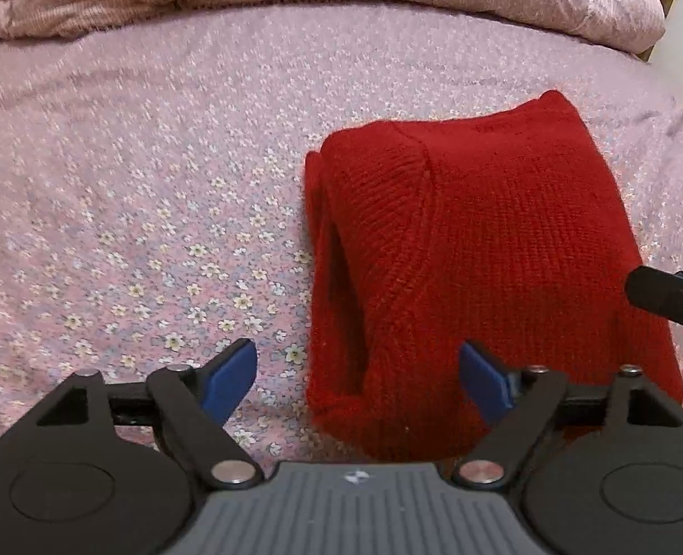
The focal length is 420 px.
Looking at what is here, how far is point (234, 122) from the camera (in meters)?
0.36

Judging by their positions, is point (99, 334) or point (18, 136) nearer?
point (99, 334)

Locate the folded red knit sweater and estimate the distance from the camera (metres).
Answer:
[478,255], 0.181 metres

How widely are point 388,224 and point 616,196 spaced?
0.15 meters

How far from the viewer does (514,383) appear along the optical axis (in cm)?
10.2

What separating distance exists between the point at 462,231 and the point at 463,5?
26.20 inches

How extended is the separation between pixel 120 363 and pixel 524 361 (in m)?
0.21

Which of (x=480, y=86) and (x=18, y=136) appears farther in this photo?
(x=480, y=86)

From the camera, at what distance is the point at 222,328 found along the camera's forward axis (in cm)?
23.6

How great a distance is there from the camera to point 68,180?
294mm

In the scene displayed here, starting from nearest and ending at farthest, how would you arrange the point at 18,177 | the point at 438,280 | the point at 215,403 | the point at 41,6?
the point at 215,403 < the point at 438,280 < the point at 18,177 < the point at 41,6

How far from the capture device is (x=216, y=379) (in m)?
0.11

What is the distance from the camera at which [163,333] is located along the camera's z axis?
0.750ft

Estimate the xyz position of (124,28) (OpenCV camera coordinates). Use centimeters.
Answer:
(-34.4, -37.7, 50.6)

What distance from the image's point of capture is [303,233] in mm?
285

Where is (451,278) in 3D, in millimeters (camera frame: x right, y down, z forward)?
(46, 1, 174)

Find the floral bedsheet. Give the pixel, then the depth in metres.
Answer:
(106, 188), 0.290 metres

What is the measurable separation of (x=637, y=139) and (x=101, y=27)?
0.81m

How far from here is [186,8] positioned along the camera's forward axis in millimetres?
557
